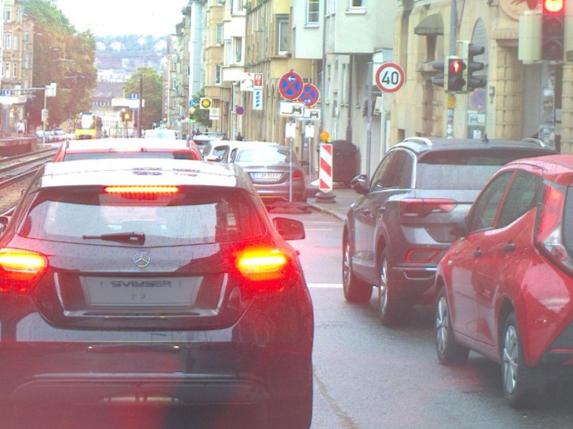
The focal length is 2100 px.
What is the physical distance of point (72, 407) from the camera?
10227 mm

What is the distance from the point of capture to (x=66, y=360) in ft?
33.9

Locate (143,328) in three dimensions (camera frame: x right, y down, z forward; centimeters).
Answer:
(-70, 56, 1032)

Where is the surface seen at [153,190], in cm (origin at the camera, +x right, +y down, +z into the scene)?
(-66, -12, 1035)

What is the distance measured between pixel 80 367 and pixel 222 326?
73 centimetres

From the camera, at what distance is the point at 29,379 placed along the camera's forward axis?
10331 millimetres

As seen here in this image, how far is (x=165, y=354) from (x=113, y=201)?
0.82 metres

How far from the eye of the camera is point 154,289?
10352 mm

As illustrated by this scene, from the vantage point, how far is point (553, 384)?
39.2 feet

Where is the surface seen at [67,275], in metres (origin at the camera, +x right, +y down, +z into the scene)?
(-1.08, 0.30, 10.35)

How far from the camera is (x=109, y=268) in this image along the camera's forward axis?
10.3 meters

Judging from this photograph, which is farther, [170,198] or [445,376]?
[445,376]

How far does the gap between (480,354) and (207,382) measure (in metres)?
4.40

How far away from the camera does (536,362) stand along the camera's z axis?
473 inches

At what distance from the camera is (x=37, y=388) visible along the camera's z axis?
1027 centimetres

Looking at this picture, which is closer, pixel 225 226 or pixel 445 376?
pixel 225 226

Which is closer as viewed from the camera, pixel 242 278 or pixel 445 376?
pixel 242 278

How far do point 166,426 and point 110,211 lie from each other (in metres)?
1.10

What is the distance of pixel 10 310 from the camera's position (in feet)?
33.9

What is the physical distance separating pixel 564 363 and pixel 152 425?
2.65 m

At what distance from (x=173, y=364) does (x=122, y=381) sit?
26 centimetres
